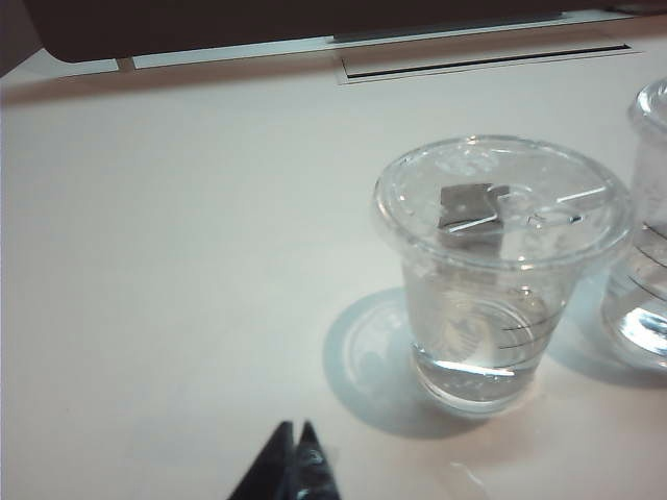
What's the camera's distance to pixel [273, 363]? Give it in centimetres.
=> around 26.3 cm
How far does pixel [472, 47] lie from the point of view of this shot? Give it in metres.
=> around 0.673 m
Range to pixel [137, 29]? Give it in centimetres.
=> around 67.0 cm
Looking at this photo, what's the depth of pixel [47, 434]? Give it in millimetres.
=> around 239 mm
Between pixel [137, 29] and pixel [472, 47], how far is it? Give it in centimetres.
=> around 47.4 cm
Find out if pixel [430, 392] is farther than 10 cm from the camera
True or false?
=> true
